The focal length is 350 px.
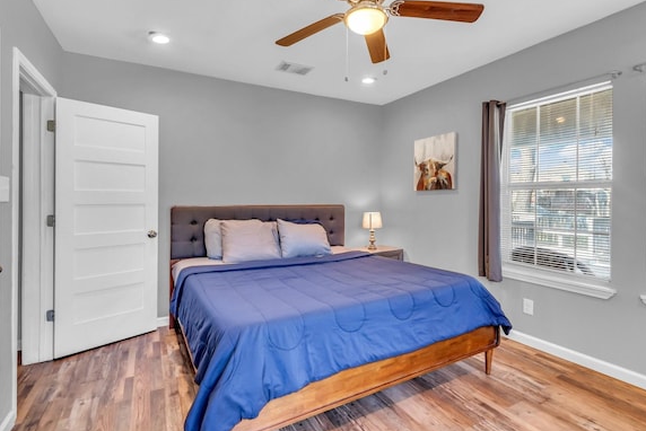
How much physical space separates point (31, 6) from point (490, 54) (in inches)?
142

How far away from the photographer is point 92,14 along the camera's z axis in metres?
2.53

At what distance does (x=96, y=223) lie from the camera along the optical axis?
3.00 m

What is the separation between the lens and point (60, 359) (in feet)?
9.37

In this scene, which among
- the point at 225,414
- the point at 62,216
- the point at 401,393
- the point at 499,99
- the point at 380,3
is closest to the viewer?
the point at 225,414

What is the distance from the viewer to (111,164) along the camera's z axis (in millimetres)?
3077

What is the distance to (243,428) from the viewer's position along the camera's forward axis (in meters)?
1.62

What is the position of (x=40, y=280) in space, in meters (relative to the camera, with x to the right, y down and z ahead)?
(-2.25, 0.51, 2.81)

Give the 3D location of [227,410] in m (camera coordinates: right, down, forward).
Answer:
(-0.41, 0.83, 1.52)

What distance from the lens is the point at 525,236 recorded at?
10.6 feet

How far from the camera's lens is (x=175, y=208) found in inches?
141

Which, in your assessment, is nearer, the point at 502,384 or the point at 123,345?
the point at 502,384

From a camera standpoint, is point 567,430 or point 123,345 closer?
point 567,430

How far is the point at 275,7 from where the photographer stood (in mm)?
2414

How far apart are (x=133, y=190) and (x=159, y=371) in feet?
5.23

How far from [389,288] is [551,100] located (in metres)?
2.20

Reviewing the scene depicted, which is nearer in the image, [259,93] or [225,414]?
[225,414]

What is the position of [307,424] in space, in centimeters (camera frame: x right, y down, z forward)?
(-9, 120, 205)

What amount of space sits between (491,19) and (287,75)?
2.01 meters

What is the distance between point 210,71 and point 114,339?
273 centimetres

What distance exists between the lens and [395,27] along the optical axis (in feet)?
8.78

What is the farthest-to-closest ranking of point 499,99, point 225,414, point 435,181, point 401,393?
1. point 435,181
2. point 499,99
3. point 401,393
4. point 225,414

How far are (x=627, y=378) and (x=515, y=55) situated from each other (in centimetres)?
272
